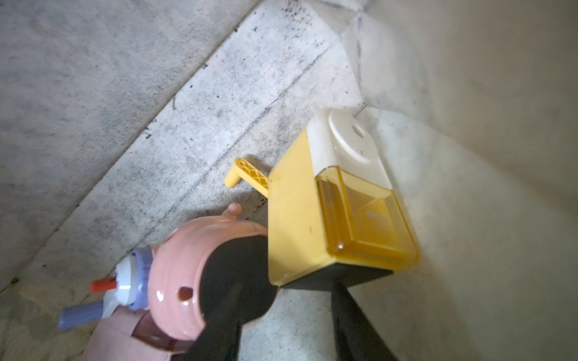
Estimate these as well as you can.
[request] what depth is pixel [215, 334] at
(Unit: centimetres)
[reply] roughly 6.6 centimetres
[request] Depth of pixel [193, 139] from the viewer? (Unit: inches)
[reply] roughly 6.7 inches
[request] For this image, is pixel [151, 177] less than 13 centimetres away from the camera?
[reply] nope
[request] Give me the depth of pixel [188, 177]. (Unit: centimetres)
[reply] roughly 17.7 centimetres
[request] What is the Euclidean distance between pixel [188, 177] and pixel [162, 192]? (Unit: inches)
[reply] roughly 1.1 inches
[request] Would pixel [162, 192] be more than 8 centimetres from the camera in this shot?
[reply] yep
